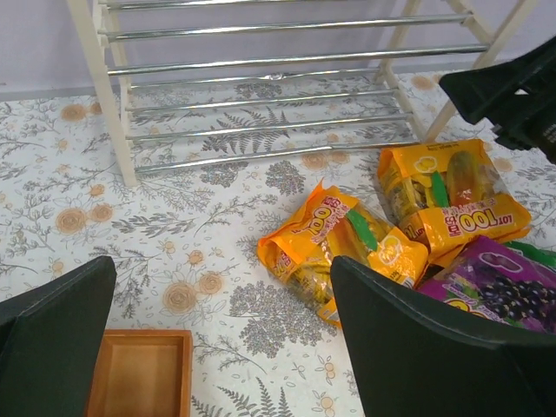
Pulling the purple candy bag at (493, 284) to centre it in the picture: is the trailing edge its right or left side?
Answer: right
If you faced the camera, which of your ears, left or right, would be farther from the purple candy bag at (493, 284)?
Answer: right
